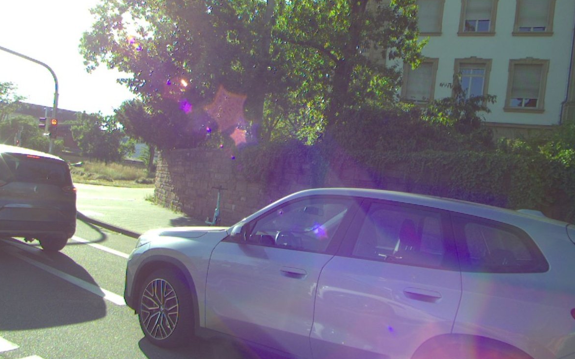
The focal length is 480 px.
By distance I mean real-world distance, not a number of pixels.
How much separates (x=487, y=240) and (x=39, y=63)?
1951 cm

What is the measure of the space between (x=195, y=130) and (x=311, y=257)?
1455cm

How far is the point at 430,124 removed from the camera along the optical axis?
13725mm

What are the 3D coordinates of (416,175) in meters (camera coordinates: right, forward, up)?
(2.76, 10.57, 0.08)

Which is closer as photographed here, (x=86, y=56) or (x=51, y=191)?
(x=51, y=191)

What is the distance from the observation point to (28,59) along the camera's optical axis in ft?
60.9

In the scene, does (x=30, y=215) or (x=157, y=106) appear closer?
(x=30, y=215)

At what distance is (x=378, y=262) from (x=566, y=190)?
6805 mm

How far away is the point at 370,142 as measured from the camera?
11.8 meters

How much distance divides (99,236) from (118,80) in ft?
32.3

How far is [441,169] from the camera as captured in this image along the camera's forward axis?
33.4 feet

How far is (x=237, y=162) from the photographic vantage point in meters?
14.5

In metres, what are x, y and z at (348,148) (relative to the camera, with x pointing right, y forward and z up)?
(1.47, 11.92, 0.73)

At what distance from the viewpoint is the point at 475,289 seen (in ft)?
9.76

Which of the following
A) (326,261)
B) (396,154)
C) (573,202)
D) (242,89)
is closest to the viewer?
(326,261)

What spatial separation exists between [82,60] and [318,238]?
1249 centimetres

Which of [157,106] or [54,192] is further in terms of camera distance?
[157,106]

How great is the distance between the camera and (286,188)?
13012 mm

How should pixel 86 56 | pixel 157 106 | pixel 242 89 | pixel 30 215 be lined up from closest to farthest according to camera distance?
pixel 30 215 < pixel 86 56 < pixel 242 89 < pixel 157 106

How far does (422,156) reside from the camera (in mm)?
10443

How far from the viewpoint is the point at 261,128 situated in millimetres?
16230

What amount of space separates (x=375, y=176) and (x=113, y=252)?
5885 mm

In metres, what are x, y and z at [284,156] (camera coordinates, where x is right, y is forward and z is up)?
(-0.09, 13.08, 0.59)
